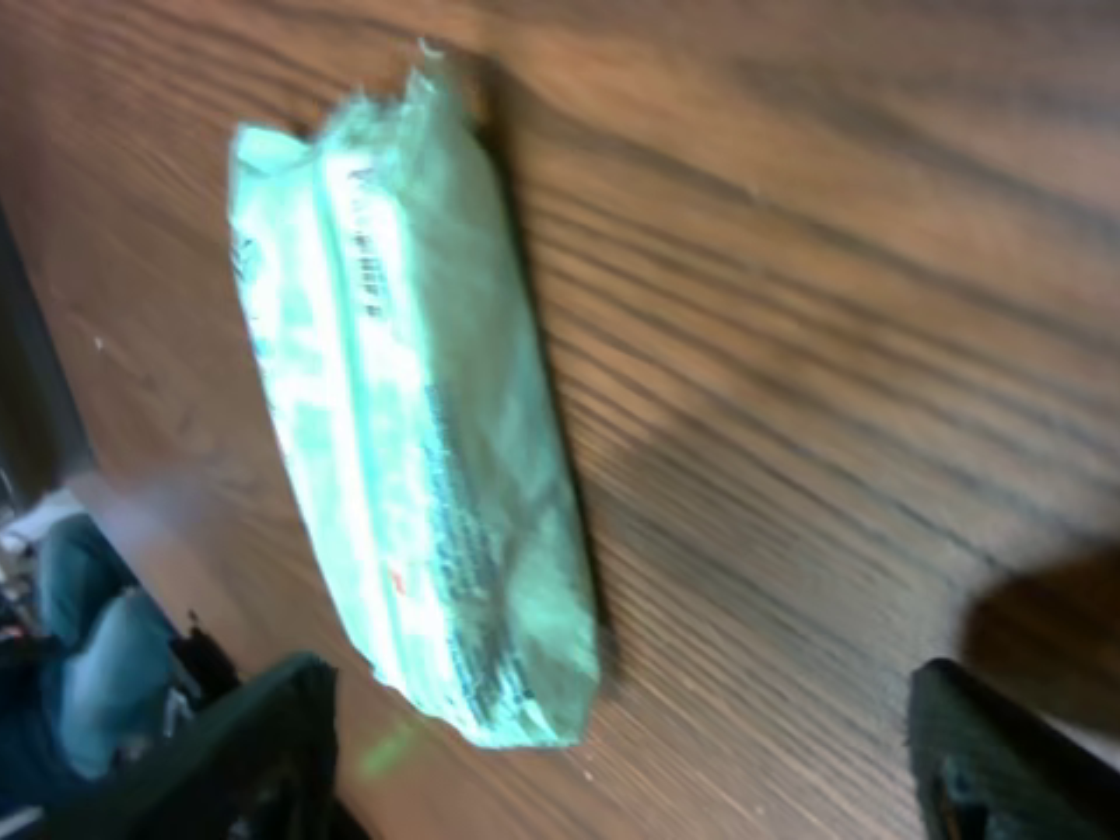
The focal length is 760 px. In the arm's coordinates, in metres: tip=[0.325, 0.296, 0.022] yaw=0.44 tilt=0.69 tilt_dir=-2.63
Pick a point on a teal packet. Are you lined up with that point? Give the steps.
Teal packet: pixel (376, 260)
Spot straight below the gripper: (771, 573)
Offset right in the image ≈ -0.058 m
Offset up in the image ≈ 0.044 m
Image right, in the arm's axes = (cos(yaw), sin(yaw)) = (cos(0.44), sin(0.44)) = (0.905, 0.426)
Image up, in the arm's axes = (-sin(yaw), cos(yaw)) = (-0.426, 0.905)
Move = offset right × image right + offset up × image up = -0.058 × (0.905, 0.426) + 0.044 × (-0.426, 0.905) = (-0.071, 0.015) m
New position = tip + move = (0.325, 0.296) + (-0.071, 0.015) = (0.254, 0.311) m
Distance to move = √((-0.071)² + 0.015²) = 0.073 m
Lined up (within 0.02 m)? 0.073 ≥ 0.02, so no
